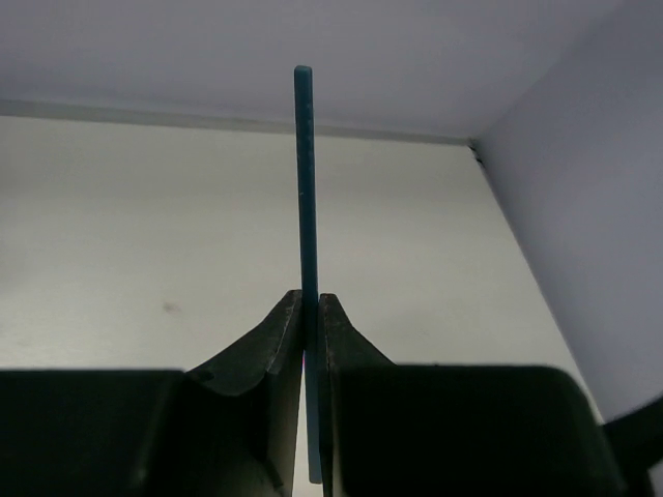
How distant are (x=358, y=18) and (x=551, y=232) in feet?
1.69

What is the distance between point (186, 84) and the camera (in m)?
0.53

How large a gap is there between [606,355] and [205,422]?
0.81 metres

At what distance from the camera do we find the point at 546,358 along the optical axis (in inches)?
25.69

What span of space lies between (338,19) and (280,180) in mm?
221

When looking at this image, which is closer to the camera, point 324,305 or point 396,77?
point 324,305

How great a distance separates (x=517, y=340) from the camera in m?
0.64

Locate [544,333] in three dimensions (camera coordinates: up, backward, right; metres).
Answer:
(-0.134, -0.677, 0.365)

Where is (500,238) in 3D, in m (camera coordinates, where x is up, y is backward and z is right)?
(0.030, -0.743, 0.319)

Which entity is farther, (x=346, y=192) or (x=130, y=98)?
(x=346, y=192)

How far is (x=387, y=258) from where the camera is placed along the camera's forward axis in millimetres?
607

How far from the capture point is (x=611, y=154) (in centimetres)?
64.9

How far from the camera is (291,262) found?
0.53 meters

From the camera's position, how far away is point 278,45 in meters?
0.51

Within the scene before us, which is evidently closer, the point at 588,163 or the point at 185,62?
the point at 185,62

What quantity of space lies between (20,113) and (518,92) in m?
0.79

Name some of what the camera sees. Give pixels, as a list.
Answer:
- dark teal utensil (305, 175)

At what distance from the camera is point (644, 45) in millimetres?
601
